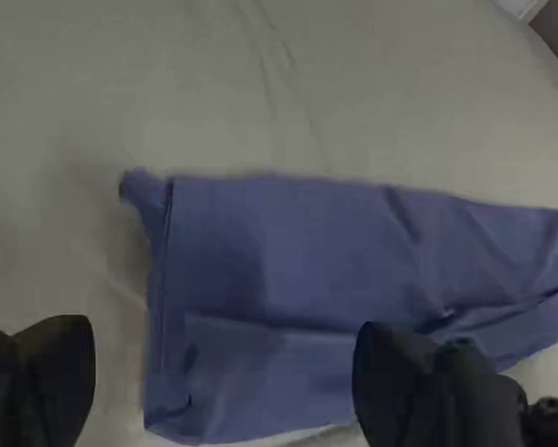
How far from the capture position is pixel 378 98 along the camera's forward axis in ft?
1.128

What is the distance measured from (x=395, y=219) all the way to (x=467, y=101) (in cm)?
28.3

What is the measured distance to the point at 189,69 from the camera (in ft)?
0.828

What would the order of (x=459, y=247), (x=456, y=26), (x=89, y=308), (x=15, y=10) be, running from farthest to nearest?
(x=456, y=26)
(x=459, y=247)
(x=15, y=10)
(x=89, y=308)

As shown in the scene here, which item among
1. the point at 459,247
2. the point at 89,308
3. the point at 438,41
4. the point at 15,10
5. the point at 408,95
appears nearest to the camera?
the point at 89,308

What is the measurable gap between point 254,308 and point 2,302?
13.6 cm

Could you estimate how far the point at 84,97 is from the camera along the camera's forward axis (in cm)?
20.7

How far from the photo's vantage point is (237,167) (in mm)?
240

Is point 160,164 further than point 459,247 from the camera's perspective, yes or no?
No

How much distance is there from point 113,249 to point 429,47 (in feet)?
1.621

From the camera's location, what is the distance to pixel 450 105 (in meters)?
0.413

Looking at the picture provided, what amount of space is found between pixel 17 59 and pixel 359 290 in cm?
28.5

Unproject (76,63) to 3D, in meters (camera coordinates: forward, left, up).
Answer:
(0.212, 0.140, 0.109)

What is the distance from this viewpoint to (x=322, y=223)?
25.0 centimetres

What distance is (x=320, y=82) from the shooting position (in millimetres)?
313

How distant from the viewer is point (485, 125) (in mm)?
440

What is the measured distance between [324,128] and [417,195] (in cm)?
9.8

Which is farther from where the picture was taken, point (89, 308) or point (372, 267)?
point (372, 267)

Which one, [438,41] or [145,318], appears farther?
[438,41]

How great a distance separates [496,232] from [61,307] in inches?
14.73

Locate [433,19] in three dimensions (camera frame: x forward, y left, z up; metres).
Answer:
(0.539, -0.280, 0.336)

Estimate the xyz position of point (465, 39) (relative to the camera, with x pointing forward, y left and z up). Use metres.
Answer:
(0.570, -0.355, 0.319)

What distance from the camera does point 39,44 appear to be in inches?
7.98
